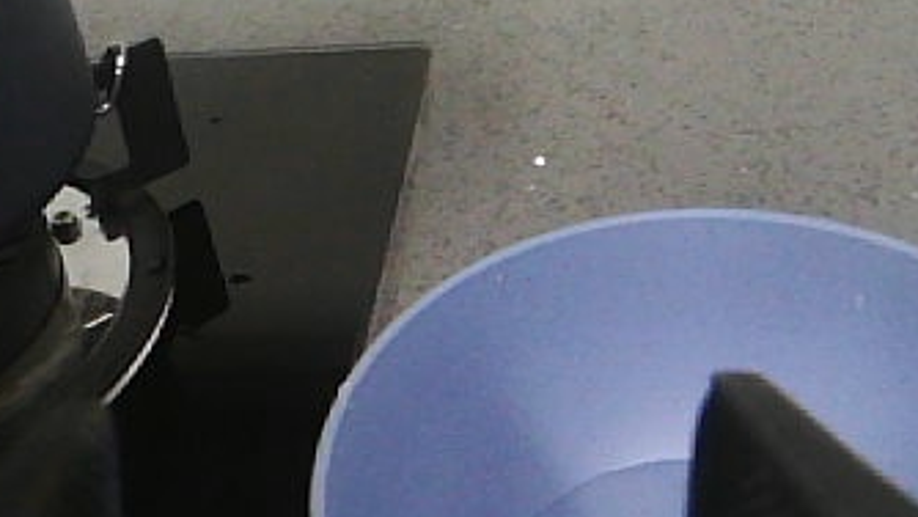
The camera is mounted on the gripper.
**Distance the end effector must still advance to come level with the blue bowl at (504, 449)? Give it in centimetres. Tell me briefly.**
Looks like 17.1 cm.

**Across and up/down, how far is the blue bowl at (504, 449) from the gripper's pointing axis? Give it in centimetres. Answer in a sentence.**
The gripper should go 2.4 cm right and 11.4 cm down.

